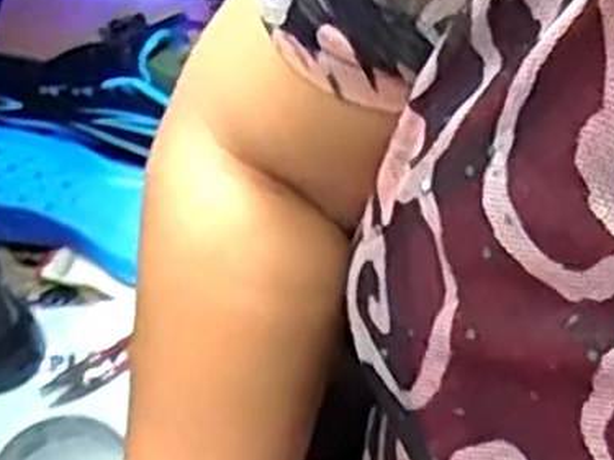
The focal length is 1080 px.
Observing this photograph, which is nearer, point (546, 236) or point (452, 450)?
point (546, 236)

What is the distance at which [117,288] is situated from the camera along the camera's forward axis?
0.774 m

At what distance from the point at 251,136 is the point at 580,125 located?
0.566 ft

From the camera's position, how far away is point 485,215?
0.273 m

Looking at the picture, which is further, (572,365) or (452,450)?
(452,450)

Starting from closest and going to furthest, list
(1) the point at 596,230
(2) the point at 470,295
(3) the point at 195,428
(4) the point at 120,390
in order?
(1) the point at 596,230, (2) the point at 470,295, (3) the point at 195,428, (4) the point at 120,390

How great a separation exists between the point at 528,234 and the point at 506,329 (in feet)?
0.080

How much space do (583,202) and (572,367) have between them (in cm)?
3.9

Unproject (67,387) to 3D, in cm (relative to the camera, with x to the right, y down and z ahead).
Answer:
(-15.8, 10.4, 71.1)

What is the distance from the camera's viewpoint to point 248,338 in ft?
1.340

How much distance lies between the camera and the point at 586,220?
0.821 ft

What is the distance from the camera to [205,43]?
0.410 m

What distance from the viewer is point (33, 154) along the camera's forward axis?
0.822 metres

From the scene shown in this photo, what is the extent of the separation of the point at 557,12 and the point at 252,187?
169 millimetres

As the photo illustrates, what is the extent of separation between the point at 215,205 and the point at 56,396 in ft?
1.161

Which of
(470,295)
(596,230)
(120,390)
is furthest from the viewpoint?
(120,390)

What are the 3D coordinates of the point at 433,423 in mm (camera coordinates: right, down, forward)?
(35, 53, 294)

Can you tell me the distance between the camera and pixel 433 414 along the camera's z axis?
0.293m

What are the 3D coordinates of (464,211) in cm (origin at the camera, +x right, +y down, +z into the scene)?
(4.1, -0.5, 27.9)

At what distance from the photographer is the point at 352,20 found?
0.318 m

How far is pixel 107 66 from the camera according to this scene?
0.806 metres

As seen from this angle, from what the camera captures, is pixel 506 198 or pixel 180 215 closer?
pixel 506 198

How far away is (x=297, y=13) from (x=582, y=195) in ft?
0.419
